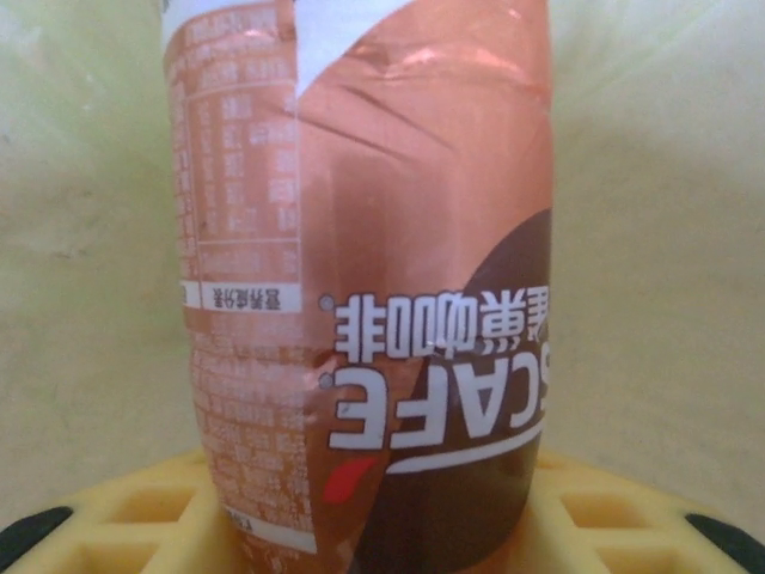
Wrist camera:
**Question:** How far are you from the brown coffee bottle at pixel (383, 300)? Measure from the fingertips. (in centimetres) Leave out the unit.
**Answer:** 5.1

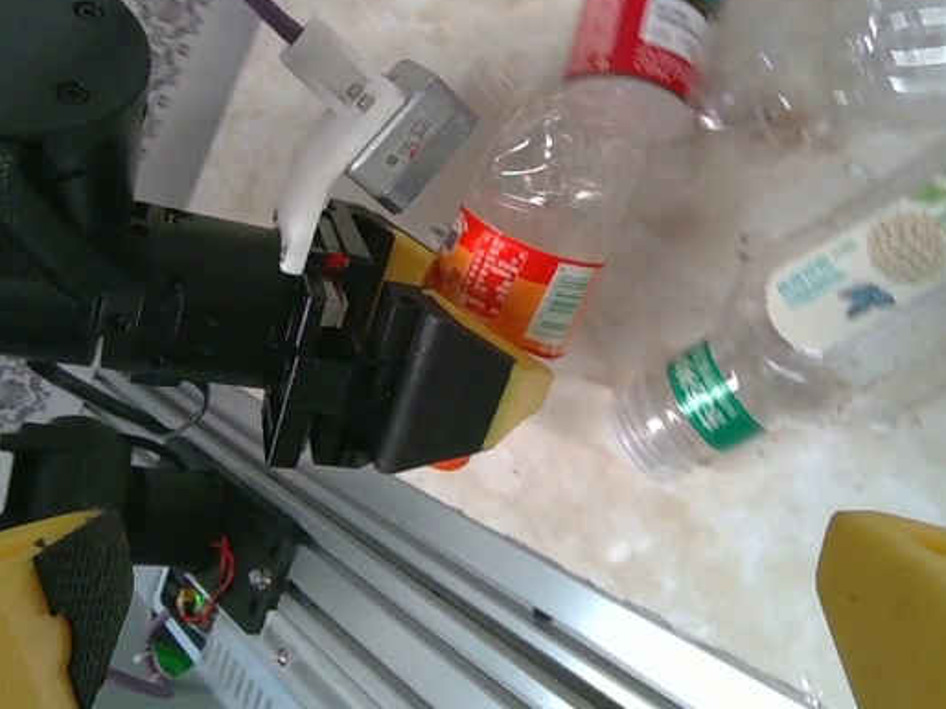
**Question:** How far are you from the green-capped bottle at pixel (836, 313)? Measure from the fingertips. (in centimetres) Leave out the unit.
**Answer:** 17.1

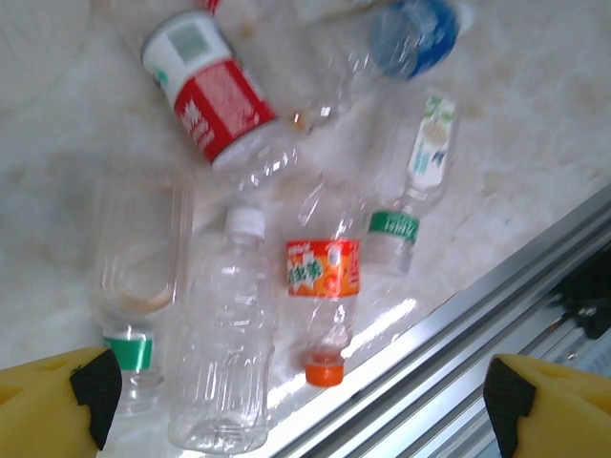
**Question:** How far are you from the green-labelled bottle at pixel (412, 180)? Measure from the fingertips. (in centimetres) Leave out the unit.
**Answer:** 23.1

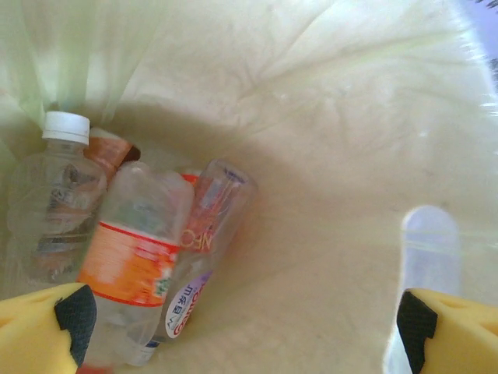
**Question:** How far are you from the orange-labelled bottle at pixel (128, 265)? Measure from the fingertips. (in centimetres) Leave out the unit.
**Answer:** 13.1

